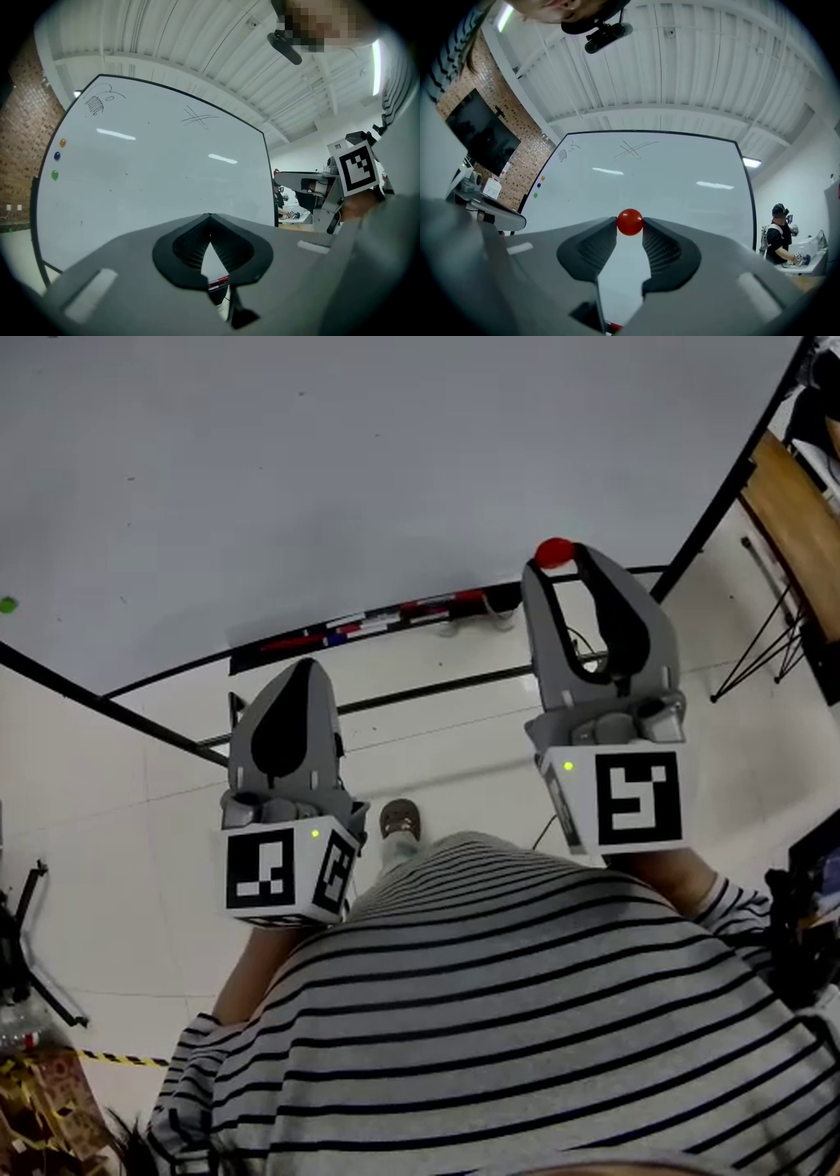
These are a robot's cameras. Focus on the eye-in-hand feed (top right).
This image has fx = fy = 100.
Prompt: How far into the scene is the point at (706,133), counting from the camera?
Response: 1.673 m.

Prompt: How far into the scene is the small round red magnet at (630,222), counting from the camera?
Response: 0.105 m.

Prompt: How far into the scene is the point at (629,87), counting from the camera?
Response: 1.327 m.

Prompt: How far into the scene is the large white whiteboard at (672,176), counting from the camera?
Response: 0.380 m.

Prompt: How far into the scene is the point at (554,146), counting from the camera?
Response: 2.270 m.

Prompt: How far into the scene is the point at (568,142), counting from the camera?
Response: 0.663 m.

